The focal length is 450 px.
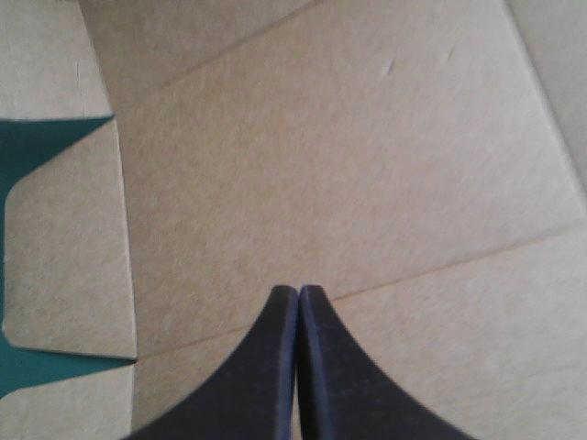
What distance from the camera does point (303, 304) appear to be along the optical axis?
10.5 cm

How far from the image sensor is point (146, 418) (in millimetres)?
288

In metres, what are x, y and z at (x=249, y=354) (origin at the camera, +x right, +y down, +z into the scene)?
(-0.008, 0.029, 0.084)

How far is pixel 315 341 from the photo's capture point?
9.0 cm

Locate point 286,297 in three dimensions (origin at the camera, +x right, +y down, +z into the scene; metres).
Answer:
(-0.001, 0.024, 0.109)

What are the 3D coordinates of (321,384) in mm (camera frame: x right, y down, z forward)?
(5, 31, 75)

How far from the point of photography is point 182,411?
0.066 metres

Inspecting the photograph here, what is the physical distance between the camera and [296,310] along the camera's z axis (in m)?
0.102

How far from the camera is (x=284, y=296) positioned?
0.109 metres

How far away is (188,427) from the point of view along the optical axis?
61 millimetres

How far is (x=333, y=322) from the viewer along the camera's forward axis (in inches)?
3.86

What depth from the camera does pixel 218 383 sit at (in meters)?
0.074
